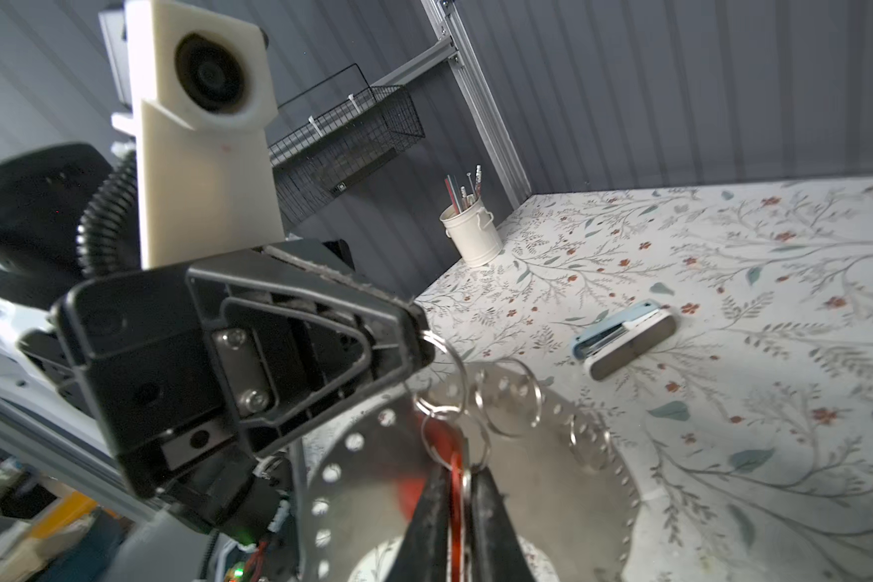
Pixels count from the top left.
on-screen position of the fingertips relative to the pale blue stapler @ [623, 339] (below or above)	below
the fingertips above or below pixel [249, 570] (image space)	above
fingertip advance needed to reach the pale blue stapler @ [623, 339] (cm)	22.5
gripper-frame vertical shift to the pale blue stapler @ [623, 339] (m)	down 0.110
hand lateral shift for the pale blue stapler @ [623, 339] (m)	right 0.171
